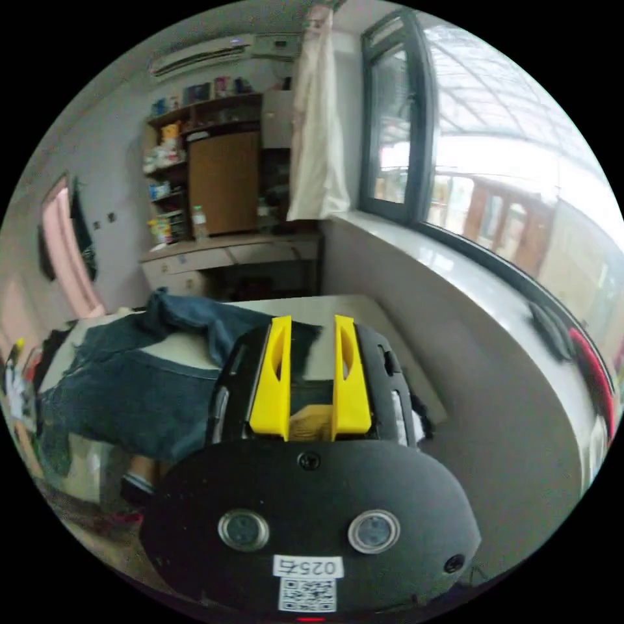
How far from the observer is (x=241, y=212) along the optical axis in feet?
3.502

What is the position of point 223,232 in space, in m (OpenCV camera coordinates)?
(-0.628, -0.613, 1.104)

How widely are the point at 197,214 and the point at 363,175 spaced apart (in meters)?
1.168

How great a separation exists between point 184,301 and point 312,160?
884 millimetres

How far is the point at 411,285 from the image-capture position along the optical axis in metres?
0.438

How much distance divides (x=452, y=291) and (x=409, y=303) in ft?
0.520

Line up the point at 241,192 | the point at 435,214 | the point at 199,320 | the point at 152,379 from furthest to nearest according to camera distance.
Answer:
the point at 241,192
the point at 435,214
the point at 199,320
the point at 152,379

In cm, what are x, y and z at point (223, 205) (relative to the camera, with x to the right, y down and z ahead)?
(-60.6, -78.0, 101.2)

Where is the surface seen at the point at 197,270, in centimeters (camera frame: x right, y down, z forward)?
(-80.5, -34.3, 109.6)

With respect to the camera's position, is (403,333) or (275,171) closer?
(403,333)

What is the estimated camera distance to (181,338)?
405mm

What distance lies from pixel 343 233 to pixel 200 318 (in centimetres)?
71.3

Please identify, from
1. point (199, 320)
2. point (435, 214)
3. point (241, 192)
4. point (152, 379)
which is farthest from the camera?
point (241, 192)

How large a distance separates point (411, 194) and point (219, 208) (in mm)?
1174

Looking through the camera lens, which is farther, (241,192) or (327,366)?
(241,192)

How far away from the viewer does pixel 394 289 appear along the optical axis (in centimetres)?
51.2

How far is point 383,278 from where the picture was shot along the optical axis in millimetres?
563

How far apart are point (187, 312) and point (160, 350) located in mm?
125

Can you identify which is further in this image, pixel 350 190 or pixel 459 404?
pixel 350 190

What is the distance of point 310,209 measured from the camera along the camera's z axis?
2.847 ft

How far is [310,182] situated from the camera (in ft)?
2.604

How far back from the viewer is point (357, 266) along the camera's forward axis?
0.735 metres

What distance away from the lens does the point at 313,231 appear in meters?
1.177
